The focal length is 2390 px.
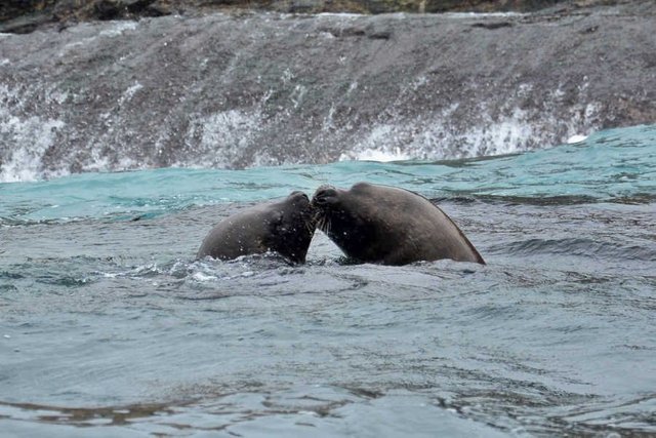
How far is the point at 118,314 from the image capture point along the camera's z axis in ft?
35.8

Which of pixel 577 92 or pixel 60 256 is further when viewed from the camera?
pixel 577 92

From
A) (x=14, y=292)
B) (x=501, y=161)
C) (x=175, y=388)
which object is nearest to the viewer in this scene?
(x=175, y=388)

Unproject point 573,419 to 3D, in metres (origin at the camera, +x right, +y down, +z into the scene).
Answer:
(0.73, 0.59, 7.11)

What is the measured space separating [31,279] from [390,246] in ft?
6.51

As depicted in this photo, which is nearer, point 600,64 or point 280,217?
point 280,217

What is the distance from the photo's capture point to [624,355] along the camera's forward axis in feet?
29.2

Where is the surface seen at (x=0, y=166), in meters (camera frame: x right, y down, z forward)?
(-4.40, -0.70, 32.12)

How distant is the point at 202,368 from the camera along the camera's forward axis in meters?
8.67

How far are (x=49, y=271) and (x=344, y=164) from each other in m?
14.4

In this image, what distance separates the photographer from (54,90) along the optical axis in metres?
34.2

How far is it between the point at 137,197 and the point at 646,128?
20.1 ft

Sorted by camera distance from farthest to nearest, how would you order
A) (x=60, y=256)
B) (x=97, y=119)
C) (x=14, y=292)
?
(x=97, y=119), (x=60, y=256), (x=14, y=292)

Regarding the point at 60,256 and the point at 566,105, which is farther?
the point at 566,105

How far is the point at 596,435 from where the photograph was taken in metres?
6.68

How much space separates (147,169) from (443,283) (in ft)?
60.9

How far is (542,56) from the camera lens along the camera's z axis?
30.9m

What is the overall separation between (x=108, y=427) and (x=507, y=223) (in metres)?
10.7

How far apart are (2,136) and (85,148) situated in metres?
1.73

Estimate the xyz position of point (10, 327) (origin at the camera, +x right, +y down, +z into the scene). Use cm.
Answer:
(-139, 48, 1052)

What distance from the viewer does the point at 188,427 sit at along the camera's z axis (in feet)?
22.4

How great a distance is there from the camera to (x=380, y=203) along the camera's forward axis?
519 inches

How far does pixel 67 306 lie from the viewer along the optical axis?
450 inches
